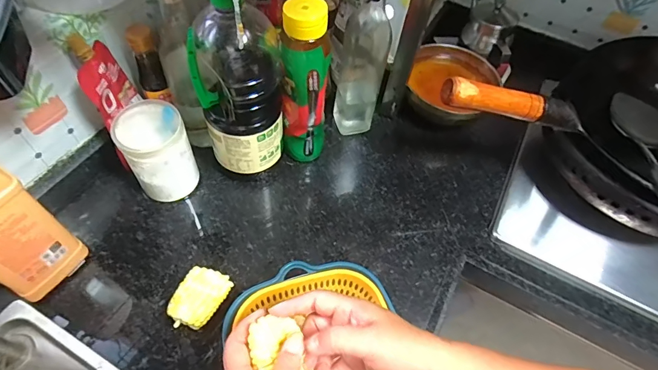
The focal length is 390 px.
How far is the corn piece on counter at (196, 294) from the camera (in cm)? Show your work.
Edge pixels: (217, 270), (174, 327)
Real size ≈ 8.6 cm
Size in the image = √((217 - 174)² + (327 - 270)²) = 71 px
Distance from the camera = focal length × real size / size in the image = 390 × 8.6 / 71 = 47.2 cm
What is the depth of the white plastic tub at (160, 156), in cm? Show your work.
Edge pixels: (133, 103), (185, 198)
Real size ≈ 15.0 cm
Size in the image = √((185 - 133)² + (198 - 103)²) = 108 px
Distance from the camera = focal length × real size / size in the image = 390 × 15.0 / 108 = 54.2 cm
